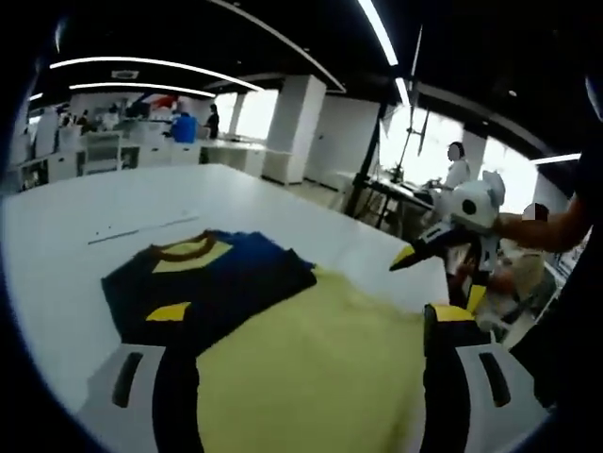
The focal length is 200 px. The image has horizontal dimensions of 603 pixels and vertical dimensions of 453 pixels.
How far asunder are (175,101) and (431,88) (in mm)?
6925

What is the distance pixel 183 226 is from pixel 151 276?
6.83 inches

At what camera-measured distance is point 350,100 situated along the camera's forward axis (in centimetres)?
439.7

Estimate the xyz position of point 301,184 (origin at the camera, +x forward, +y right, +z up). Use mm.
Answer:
(4831, -212, 902)

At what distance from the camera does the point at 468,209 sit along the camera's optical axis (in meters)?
0.20

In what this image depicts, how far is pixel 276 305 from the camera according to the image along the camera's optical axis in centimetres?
25.0

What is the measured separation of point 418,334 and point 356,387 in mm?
146

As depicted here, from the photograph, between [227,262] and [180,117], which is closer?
[227,262]

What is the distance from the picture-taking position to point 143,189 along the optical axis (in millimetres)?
466

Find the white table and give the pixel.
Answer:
[66,263]

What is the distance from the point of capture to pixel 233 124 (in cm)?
537.0

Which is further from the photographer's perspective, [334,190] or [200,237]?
[334,190]

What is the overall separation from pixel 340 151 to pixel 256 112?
2725 millimetres

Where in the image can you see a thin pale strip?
(132, 230)

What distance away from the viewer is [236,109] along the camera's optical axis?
5.28 m

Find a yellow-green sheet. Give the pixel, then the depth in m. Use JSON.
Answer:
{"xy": [310, 363], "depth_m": 0.177}

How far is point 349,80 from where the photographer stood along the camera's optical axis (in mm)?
3732

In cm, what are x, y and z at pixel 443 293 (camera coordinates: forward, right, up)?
(35.9, 30.4, -16.4)

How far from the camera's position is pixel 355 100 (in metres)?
4.34

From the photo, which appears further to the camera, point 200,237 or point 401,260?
point 200,237
